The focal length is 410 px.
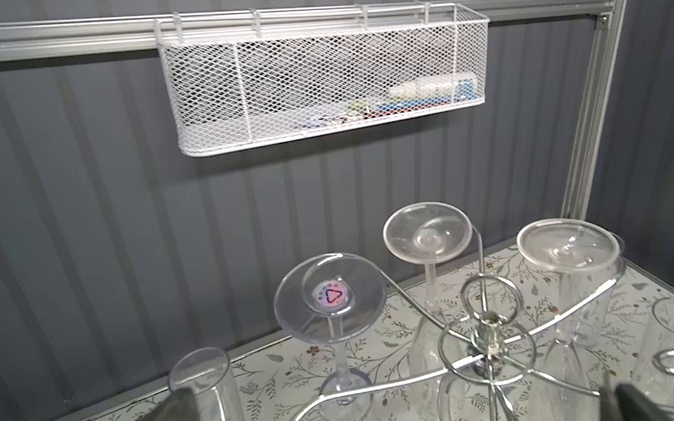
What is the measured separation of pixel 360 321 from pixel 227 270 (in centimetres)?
44.9

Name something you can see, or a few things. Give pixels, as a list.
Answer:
- sticker-foot glass (328, 312)

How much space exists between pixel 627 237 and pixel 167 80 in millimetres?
895

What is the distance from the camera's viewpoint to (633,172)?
0.753m

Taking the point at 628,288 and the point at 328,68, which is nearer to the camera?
the point at 328,68

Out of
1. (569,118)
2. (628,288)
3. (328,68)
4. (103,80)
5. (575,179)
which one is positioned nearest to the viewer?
(328,68)

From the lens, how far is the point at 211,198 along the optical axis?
24.04 inches

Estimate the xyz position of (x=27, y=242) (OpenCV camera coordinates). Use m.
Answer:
(-0.359, 0.032, 0.557)

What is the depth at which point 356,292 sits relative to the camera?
0.272 metres

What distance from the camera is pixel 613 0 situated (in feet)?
2.231

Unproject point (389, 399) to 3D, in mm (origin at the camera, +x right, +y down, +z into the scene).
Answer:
(79, 246, 593)

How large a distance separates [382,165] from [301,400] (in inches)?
13.71

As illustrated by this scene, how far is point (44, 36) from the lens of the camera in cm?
45.8

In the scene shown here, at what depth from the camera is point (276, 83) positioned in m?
0.444

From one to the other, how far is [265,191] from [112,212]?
0.616 ft

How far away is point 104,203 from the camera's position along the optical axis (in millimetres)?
565

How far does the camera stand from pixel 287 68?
0.445 metres

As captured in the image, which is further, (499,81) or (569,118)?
(569,118)
